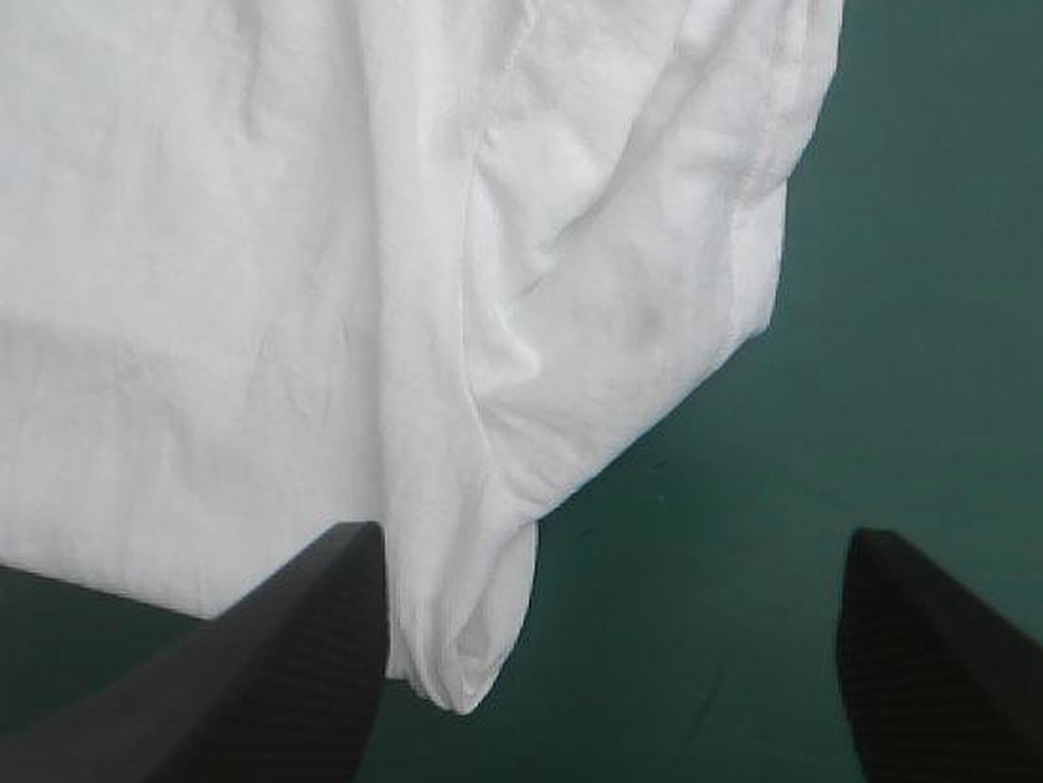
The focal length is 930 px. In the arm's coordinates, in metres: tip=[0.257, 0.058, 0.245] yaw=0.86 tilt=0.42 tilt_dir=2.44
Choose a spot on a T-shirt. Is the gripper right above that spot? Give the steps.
T-shirt: at (385, 224)
Where the gripper would land: (608, 483)
Error right in the image ≈ -0.066 m
Error up in the image ≈ 0.075 m
Image right, in the arm's axes = (cos(yaw), sin(yaw)) = (cos(0.86), sin(0.86)) = (0.652, 0.758)
Image up, in the arm's axes = (-sin(yaw), cos(yaw)) = (-0.758, 0.652)
Move = error right × image right + error up × image up = -0.066 × (0.652, 0.758) + 0.075 × (-0.758, 0.652) = (-0.100, -0.001) m
Target = tip + move = (0.257, 0.058) + (-0.100, -0.001) = (0.157, 0.057) m
Length of the move = √((-0.100)² + (-0.001)²) = 0.100 m
Lined up (within 0.02 m)? 0.100 ≥ 0.02, so no
